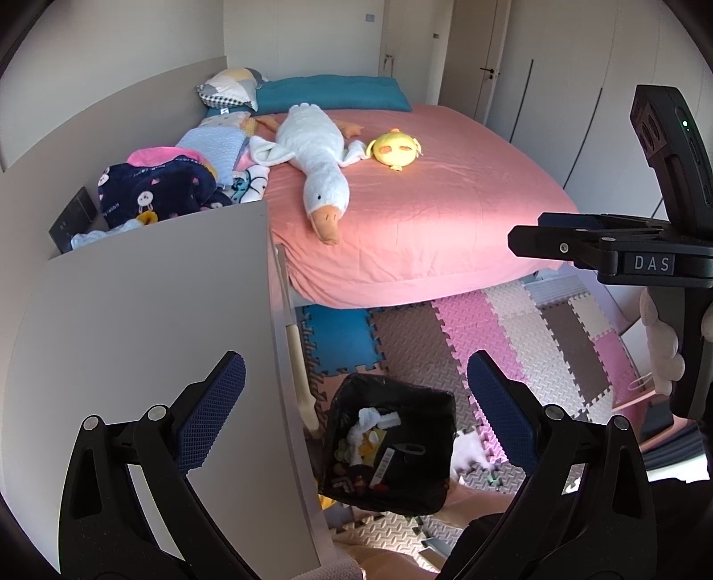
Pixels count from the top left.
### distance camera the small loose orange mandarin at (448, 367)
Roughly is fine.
not found

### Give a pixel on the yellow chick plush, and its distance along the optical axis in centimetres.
(395, 147), 100 cm

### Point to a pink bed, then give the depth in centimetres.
(424, 214), 88 cm

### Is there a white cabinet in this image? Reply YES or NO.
YES

